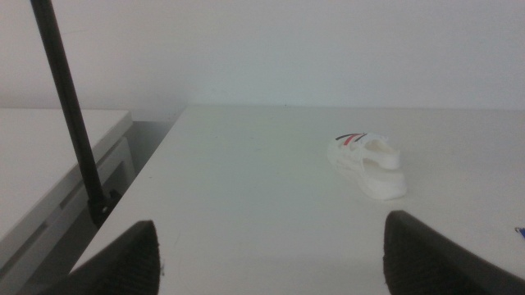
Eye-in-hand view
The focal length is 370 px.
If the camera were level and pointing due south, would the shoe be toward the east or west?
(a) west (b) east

a

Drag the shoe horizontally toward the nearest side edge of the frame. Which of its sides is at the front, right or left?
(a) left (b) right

b

